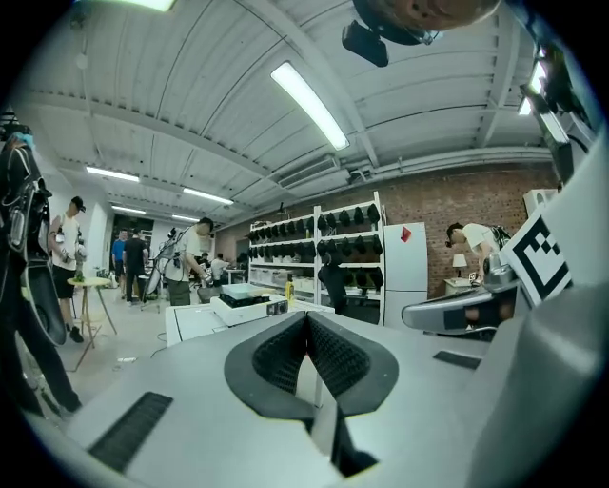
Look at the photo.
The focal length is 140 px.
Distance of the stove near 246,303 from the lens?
0.64 metres
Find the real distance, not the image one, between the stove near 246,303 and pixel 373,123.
2.65 metres
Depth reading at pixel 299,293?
2.73 metres
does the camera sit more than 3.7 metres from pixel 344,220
no
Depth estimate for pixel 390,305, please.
1.78 metres
